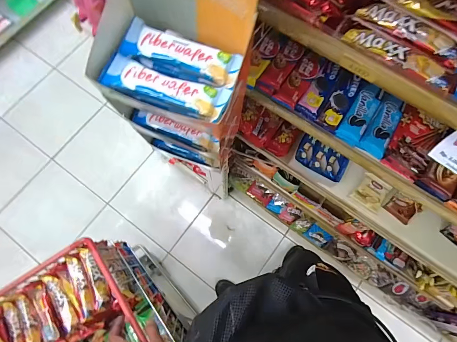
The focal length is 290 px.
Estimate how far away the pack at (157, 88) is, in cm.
32.1
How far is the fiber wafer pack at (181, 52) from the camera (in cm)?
33.0
